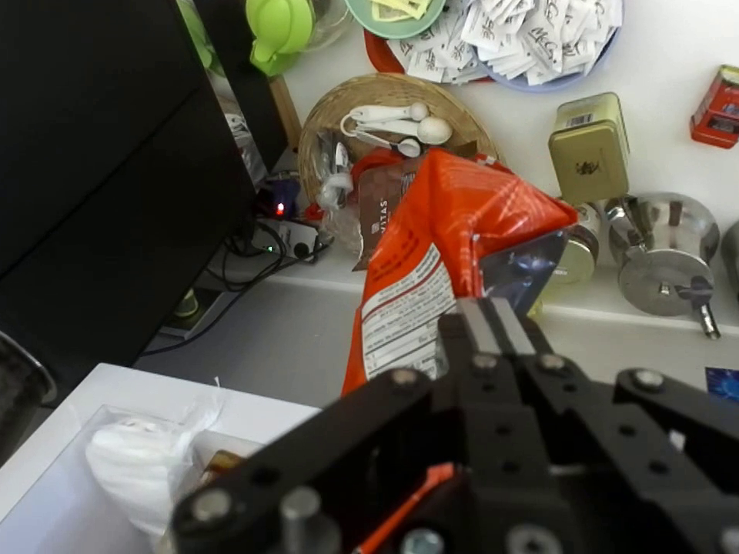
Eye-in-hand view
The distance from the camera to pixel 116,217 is fifty centimetres.
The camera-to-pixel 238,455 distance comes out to forty-two centimetres.
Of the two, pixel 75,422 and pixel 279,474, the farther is pixel 75,422.
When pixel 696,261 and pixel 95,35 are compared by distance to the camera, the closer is pixel 95,35.
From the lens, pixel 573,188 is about sixty-two centimetres away.
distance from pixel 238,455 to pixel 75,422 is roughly fourteen centimetres
